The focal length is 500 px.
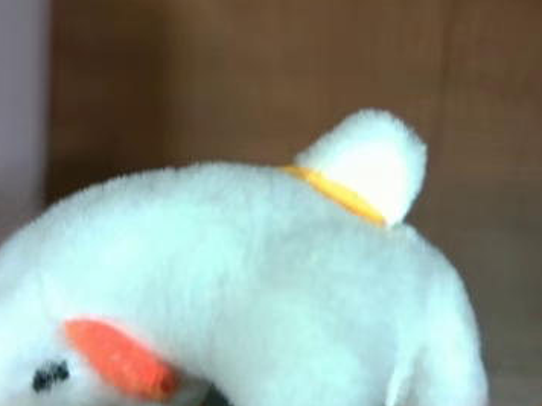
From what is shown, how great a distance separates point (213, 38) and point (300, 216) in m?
0.182

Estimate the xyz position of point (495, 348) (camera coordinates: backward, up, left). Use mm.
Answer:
(-241, -73, -113)

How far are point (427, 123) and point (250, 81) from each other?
0.091 meters

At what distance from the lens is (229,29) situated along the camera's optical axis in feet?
0.801

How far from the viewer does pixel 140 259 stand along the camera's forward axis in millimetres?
84

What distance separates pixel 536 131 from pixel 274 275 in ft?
0.733

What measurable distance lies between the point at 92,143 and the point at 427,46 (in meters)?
0.173

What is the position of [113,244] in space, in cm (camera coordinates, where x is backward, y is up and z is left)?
(-8.6, -0.7, 2.7)

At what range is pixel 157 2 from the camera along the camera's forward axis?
0.244 m

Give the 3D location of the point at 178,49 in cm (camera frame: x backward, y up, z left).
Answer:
(-24.3, 7.5, 4.4)

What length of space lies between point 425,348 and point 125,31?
0.212 metres

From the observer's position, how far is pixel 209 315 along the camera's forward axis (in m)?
0.077

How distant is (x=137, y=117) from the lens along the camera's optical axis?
24.1cm

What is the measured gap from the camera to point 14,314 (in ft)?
0.295

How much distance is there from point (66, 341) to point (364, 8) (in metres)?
0.216

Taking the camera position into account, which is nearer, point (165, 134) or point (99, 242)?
point (99, 242)

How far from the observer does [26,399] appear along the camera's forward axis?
91 mm

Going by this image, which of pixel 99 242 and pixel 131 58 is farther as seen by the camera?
pixel 131 58

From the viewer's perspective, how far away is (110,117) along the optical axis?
0.791ft

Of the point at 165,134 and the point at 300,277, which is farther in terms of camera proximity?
the point at 165,134

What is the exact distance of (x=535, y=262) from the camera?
24.4 cm
